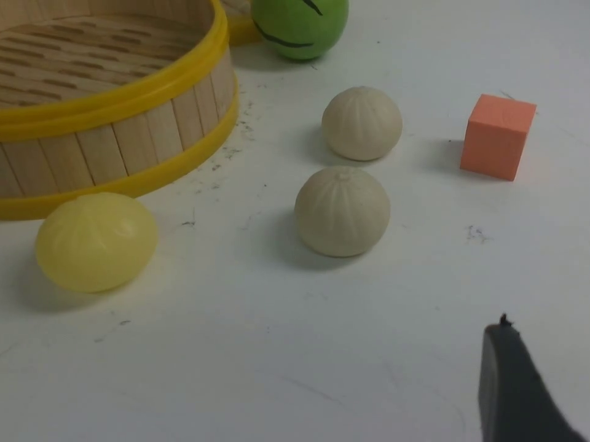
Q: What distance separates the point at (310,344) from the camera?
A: 25.2 cm or so.
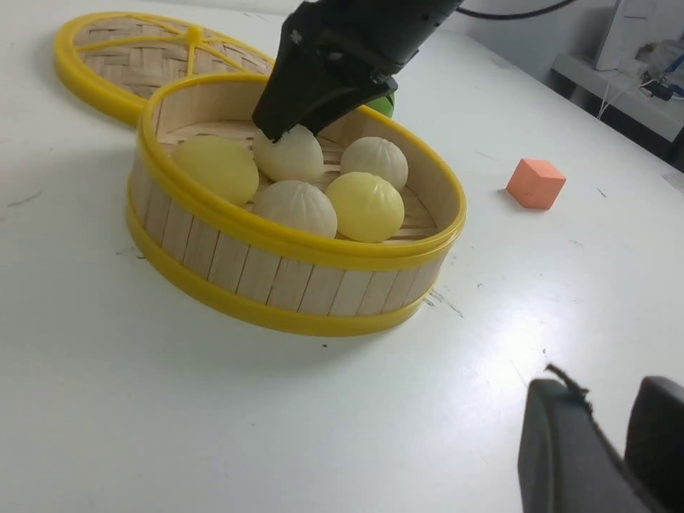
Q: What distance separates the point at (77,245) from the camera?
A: 38.2 cm or so.
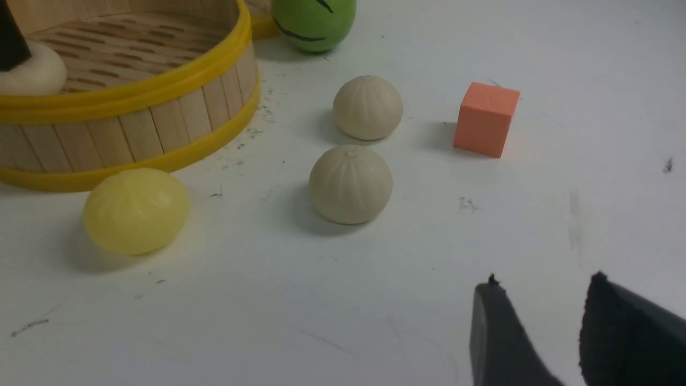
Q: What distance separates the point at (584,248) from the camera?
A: 27.7 cm or so.
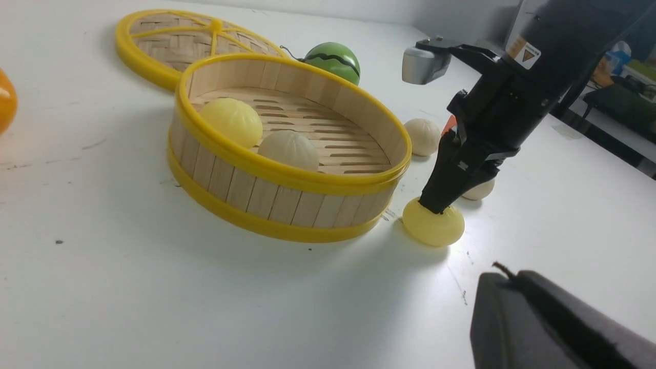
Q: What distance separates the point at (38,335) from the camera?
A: 25.3 cm or so.
